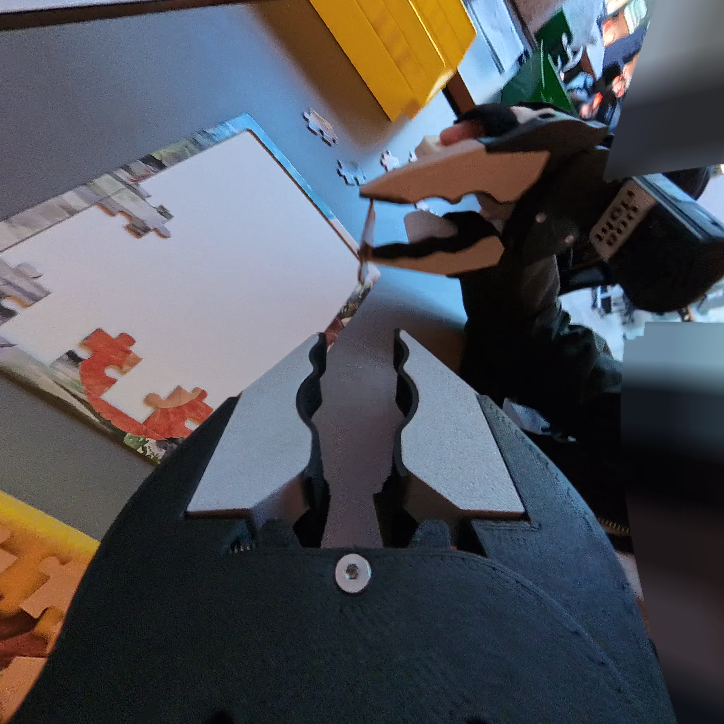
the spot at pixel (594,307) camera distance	3930 mm
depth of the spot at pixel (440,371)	105 mm
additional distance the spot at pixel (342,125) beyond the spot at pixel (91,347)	203 mm
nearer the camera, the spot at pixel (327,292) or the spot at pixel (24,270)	the spot at pixel (24,270)
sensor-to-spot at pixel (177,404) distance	222 mm
